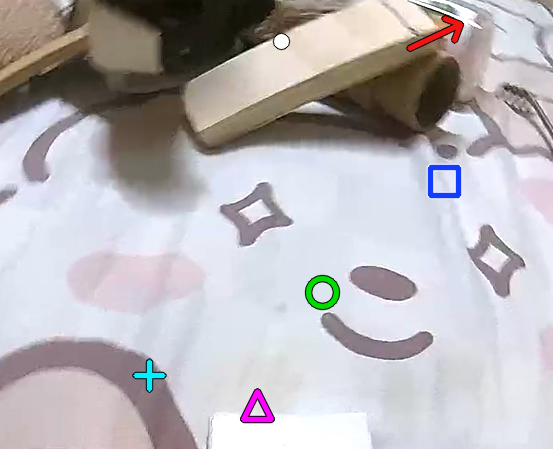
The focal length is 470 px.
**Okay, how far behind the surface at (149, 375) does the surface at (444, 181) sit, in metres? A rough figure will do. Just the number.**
0.08

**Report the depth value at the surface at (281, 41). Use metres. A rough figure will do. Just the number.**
0.22

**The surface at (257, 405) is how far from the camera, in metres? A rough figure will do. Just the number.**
0.12

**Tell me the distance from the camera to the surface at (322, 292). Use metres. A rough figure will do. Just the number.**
0.15

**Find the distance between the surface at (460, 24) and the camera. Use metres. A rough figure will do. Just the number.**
0.25

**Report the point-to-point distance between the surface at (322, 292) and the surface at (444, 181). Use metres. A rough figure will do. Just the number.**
0.09

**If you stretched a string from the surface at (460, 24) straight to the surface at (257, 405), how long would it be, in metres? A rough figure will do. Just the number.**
0.24

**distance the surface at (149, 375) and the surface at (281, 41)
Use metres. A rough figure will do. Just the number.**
0.16

